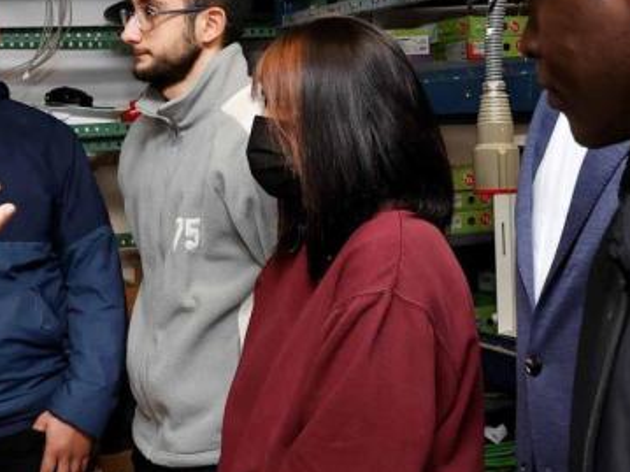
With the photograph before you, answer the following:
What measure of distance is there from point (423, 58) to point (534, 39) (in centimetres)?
187

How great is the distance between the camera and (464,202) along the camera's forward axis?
268 cm

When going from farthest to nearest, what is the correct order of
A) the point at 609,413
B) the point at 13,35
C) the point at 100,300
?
the point at 13,35
the point at 100,300
the point at 609,413

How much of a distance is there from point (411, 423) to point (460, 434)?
124mm

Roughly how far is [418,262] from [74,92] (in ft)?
7.38

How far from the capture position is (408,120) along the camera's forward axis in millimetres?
1659

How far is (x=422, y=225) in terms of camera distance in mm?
1600

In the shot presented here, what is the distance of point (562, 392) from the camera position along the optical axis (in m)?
1.39

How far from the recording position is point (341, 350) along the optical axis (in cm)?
148

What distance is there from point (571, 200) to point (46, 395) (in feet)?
5.61

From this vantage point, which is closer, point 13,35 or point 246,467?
point 246,467

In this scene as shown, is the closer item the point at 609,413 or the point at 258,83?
the point at 609,413

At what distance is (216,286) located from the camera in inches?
92.2

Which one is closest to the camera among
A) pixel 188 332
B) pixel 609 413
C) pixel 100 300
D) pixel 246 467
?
pixel 609 413

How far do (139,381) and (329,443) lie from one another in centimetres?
112

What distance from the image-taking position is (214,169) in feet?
7.66

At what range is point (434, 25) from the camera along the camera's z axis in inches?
110

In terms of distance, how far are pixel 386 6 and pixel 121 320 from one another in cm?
100

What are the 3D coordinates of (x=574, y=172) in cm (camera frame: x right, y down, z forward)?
(33, -8, 149)

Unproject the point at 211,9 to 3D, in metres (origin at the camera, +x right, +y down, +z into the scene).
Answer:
(-0.24, -0.53, 2.67)

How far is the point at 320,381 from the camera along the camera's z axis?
1506 millimetres

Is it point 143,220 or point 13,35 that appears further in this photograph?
point 13,35

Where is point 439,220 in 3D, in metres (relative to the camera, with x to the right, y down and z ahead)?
(0.18, -0.02, 1.67)
